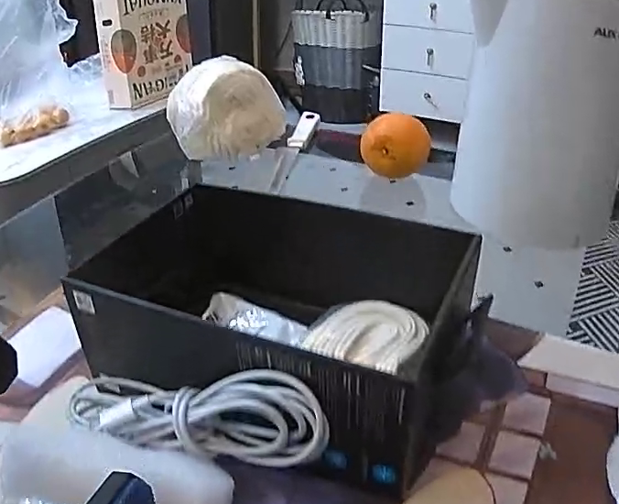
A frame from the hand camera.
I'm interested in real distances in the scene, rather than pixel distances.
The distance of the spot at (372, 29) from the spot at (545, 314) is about 69.4 inches.
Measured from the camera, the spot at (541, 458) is 9.4 inches away.
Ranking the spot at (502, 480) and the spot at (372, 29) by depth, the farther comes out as the spot at (372, 29).
